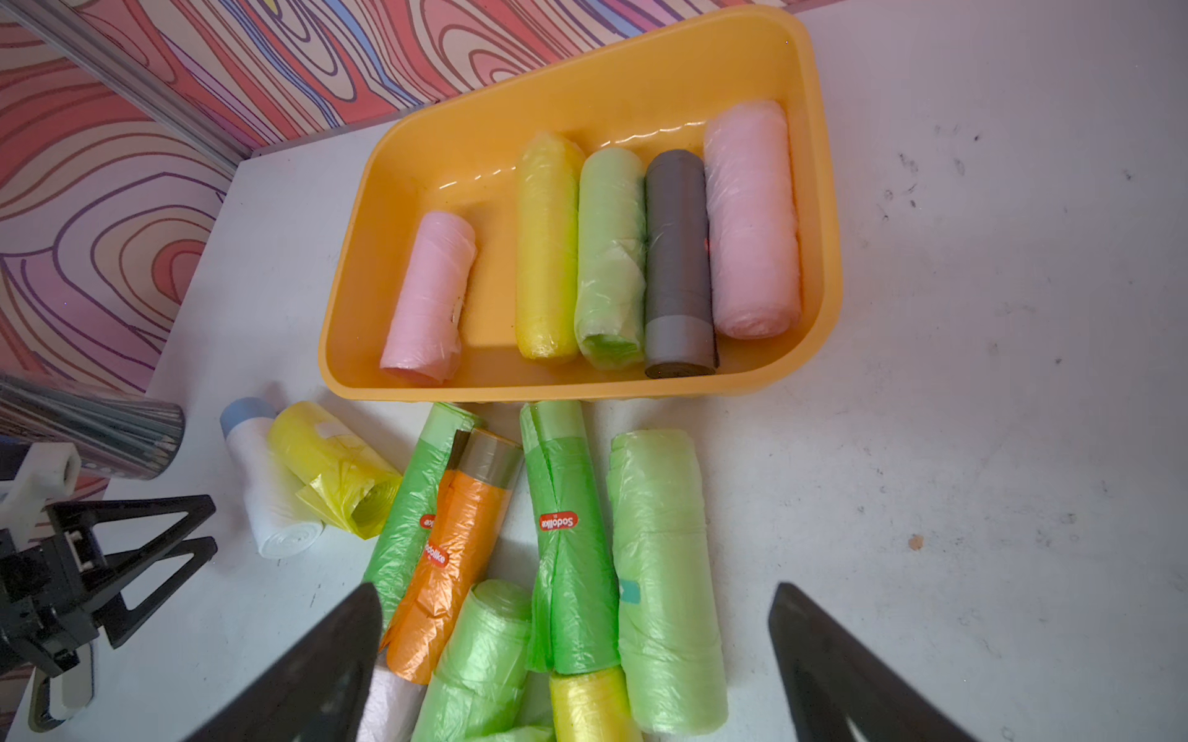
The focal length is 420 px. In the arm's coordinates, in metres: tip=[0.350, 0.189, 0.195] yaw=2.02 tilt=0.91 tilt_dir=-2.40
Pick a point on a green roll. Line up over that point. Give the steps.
Green roll: pixel (670, 640)
Spot straight below the gripper: (666, 579)
Gap right in the image ≈ 0.001 m
Gap up in the image ≈ -0.026 m
Image right, in the arm's axes = (cos(yaw), sin(yaw)) = (cos(2.02), sin(2.02)) = (-0.434, 0.901)
Image up, in the arm's axes = (-sin(yaw), cos(yaw)) = (-0.901, -0.434)
Move = gap right × image right + gap up × image up = 0.001 × (-0.434, 0.901) + (-0.026) × (-0.901, -0.434) = (0.023, 0.012) m
Goal = tip + move = (0.350, 0.189) + (0.023, 0.012) = (0.373, 0.201) m
Distance to move = √(0.023² + 0.012²) = 0.026 m
Lined up before moving (within 0.02 m)? 0.026 ≥ 0.02, so no
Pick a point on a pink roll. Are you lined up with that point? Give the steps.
Pink roll: pixel (748, 163)
Spot straight below the gripper: (666, 579)
Gap right in the image ≈ 0.072 m
Gap up in the image ≈ 0.227 m
Image right, in the arm's axes = (cos(yaw), sin(yaw)) = (cos(2.02), sin(2.02)) = (-0.434, 0.901)
Image up, in the arm's axes = (-sin(yaw), cos(yaw)) = (-0.901, -0.434)
Move = gap right × image right + gap up × image up = 0.072 × (-0.434, 0.901) + 0.227 × (-0.901, -0.434) = (-0.236, -0.034) m
Goal = tip + move = (0.350, 0.189) + (-0.236, -0.034) = (0.114, 0.155) m
Distance to move = √((-0.236)² + (-0.034)²) = 0.238 m
Lined up (within 0.02 m)? 0.238 ≥ 0.02, so no
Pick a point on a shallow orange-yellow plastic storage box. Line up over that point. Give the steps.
Shallow orange-yellow plastic storage box: pixel (637, 94)
Spot straight below the gripper: (666, 579)
Gap right in the image ≈ 0.003 m
Gap up in the image ≈ 0.325 m
Image right, in the arm's axes = (cos(yaw), sin(yaw)) = (cos(2.02), sin(2.02)) = (-0.434, 0.901)
Image up, in the arm's axes = (-sin(yaw), cos(yaw)) = (-0.901, -0.434)
Move = gap right × image right + gap up × image up = 0.003 × (-0.434, 0.901) + 0.325 × (-0.901, -0.434) = (-0.294, -0.138) m
Goal = tip + move = (0.350, 0.189) + (-0.294, -0.138) = (0.056, 0.051) m
Distance to move = √((-0.294)² + (-0.138)²) = 0.325 m
Lined up before moving (within 0.02 m)? 0.325 ≥ 0.02, so no
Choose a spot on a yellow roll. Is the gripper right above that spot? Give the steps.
Yellow roll: pixel (352, 483)
Spot straight below the gripper: (666, 579)
Gap right in the image ≈ -0.225 m
Gap up in the image ≈ 0.054 m
Image right, in the arm's axes = (cos(yaw), sin(yaw)) = (cos(2.02), sin(2.02)) = (-0.434, 0.901)
Image up, in the arm's axes = (-sin(yaw), cos(yaw)) = (-0.901, -0.434)
Move = gap right × image right + gap up × image up = -0.225 × (-0.434, 0.901) + 0.054 × (-0.901, -0.434) = (0.049, -0.226) m
Goal = tip + move = (0.350, 0.189) + (0.049, -0.226) = (0.399, -0.037) m
Distance to move = √(0.049² + (-0.226)²) = 0.231 m
Lined up (within 0.02 m)? 0.231 ≥ 0.02, so no
